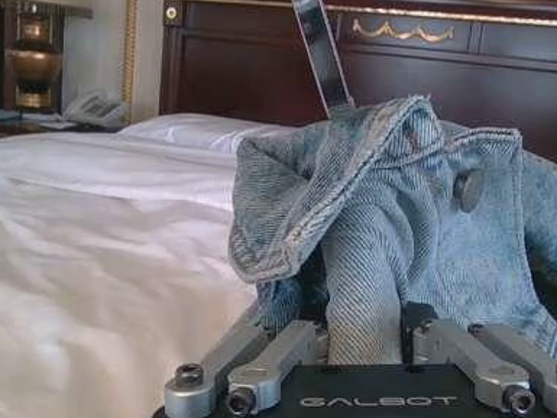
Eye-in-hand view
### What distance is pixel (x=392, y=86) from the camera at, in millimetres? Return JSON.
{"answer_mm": 1906}

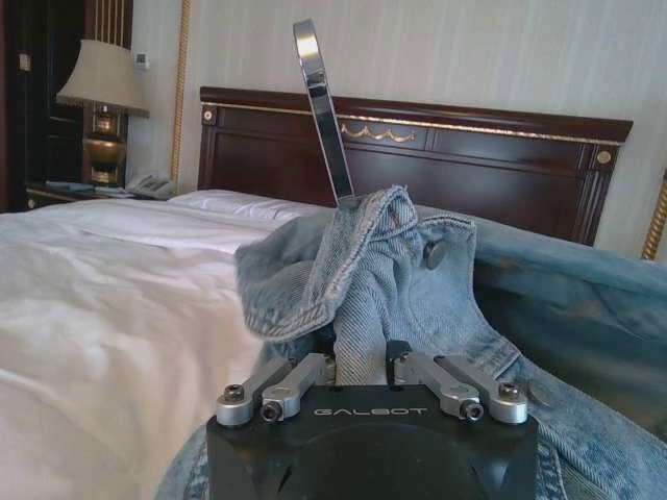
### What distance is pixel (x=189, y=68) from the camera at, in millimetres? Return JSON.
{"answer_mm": 2203}

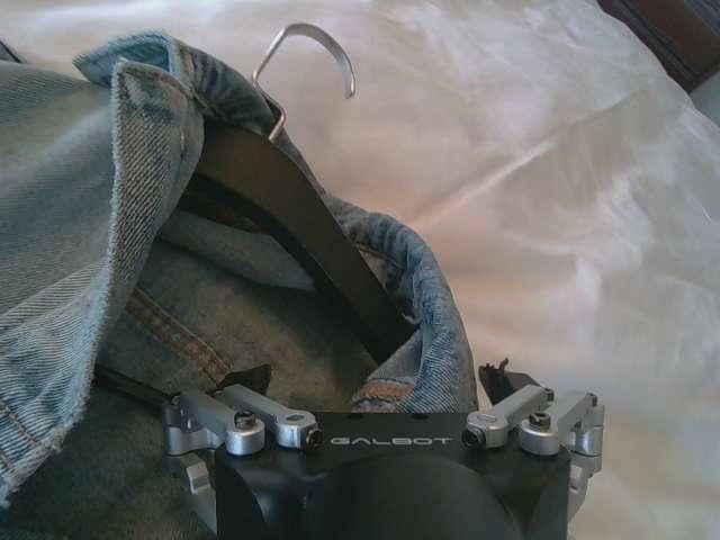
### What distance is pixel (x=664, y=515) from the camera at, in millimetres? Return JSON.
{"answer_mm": 279}

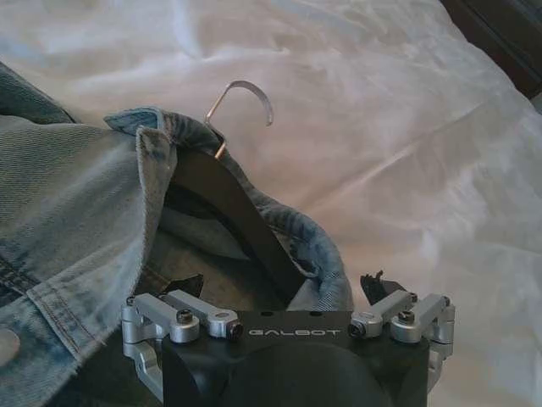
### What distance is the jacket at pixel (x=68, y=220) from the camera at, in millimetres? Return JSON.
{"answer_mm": 198}

